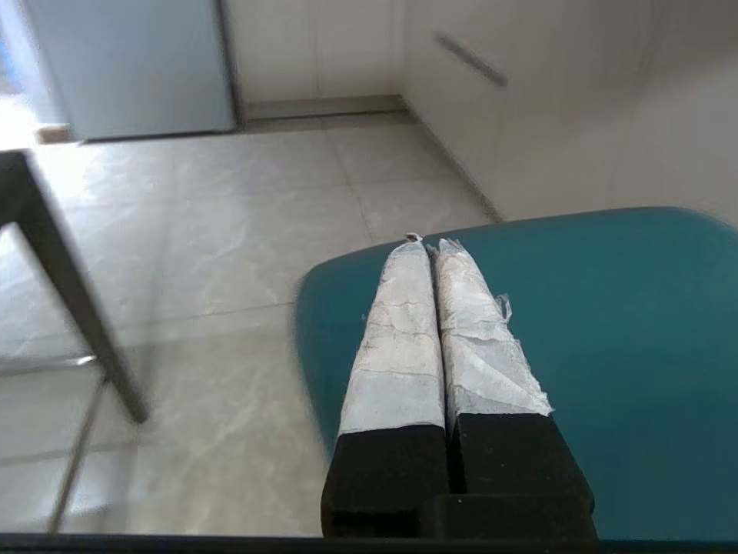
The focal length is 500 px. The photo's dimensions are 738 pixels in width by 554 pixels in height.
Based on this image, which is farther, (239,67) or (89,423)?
(239,67)

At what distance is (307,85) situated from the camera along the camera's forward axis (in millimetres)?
2111

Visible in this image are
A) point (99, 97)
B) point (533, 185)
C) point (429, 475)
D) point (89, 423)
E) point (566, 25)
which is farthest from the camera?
point (99, 97)

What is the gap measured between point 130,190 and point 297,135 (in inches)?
27.39

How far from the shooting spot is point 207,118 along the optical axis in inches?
79.89

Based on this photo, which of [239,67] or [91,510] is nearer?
[91,510]

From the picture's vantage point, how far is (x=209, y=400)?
1.026 meters

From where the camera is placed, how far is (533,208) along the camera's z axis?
123.5 centimetres

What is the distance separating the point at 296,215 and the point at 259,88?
2.572 feet

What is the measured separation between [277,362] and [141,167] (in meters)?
1.130

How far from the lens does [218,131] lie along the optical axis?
2089 mm

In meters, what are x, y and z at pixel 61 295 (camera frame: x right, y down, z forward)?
(-0.452, 0.026, 0.733)

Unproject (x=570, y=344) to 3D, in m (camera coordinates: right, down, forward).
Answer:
(0.141, 0.047, 0.342)

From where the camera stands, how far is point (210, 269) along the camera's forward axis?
4.503 ft

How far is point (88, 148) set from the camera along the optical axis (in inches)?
76.86

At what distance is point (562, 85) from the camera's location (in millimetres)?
1049

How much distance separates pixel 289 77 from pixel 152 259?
3.502 feet

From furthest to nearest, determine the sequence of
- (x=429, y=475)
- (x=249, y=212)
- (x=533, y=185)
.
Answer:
1. (x=249, y=212)
2. (x=533, y=185)
3. (x=429, y=475)

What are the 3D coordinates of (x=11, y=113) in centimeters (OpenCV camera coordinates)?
(-154.8, -70.8, 217.3)

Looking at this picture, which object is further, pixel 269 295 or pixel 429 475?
pixel 269 295

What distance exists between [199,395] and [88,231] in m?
0.785

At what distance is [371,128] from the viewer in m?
2.139

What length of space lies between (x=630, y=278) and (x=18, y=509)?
998mm
